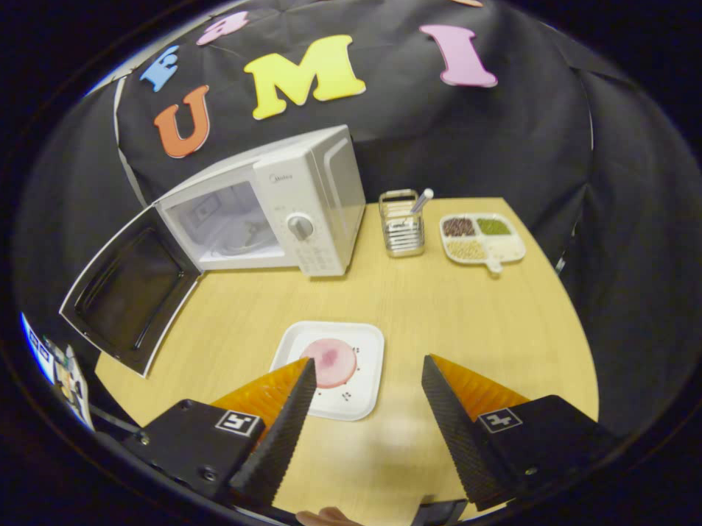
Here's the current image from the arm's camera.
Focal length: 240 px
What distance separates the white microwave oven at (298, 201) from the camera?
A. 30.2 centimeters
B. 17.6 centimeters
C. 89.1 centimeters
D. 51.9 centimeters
A.
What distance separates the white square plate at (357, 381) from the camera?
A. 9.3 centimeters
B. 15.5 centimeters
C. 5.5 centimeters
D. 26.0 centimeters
D.
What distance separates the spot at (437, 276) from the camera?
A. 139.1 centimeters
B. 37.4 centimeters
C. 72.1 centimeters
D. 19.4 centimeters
B.
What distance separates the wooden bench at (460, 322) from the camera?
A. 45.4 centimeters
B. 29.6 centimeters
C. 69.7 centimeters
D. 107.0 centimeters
B.
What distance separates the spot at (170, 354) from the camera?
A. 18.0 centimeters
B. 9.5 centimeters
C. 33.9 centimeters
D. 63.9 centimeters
C.
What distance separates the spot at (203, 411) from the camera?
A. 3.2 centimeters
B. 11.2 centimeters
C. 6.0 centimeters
C.
